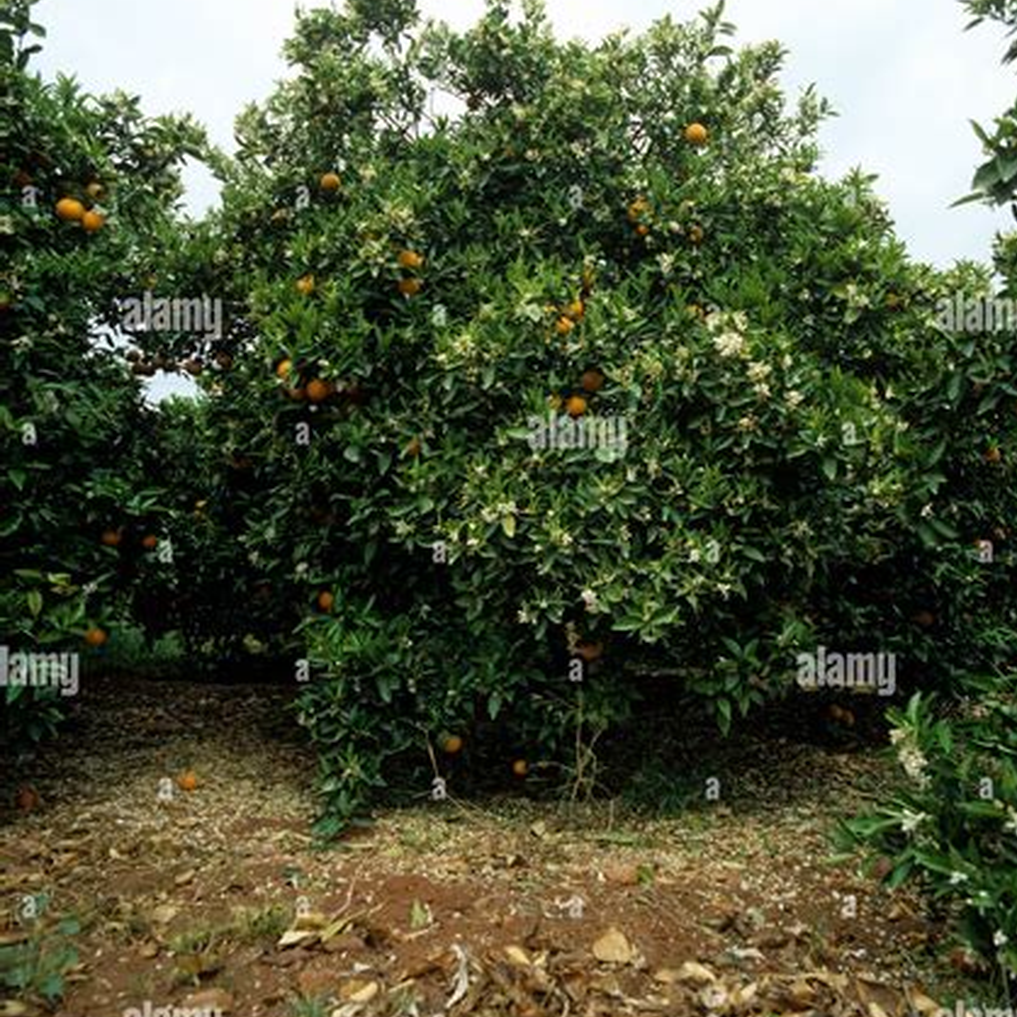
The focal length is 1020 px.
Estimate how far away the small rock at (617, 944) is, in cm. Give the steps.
Edges: (591, 949), (636, 949)
Physical span ≈ 14.5 cm
Span in the image = 636 - 591 = 45 px
Distance = focal length · physical span / span in the image = 1020 · 14.5 / 45 = 328.7 cm
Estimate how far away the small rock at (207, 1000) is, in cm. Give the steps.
Edges: (186, 996), (232, 1005)
Physical span ≈ 14.4 cm
Span in the image = √((232 - 186)² + (1005 - 996)²) = 47 px
Distance = focal length · physical span / span in the image = 1020 · 14.4 / 47 = 312.5 cm
